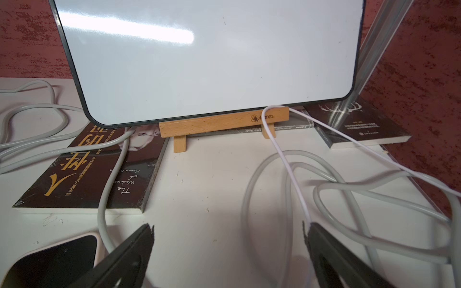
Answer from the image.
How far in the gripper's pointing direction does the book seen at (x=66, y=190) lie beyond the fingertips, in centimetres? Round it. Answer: 9cm from the fingertips.
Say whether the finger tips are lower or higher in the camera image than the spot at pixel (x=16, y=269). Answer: In the camera image, the finger tips appear higher than the spot at pixel (x=16, y=269).
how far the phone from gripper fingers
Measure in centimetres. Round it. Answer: roughly 18cm
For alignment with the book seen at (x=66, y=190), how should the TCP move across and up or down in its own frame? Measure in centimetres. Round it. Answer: It's 20cm to the left and 5cm down.
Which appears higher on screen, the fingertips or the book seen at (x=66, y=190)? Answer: The book seen at (x=66, y=190) is higher in the image.
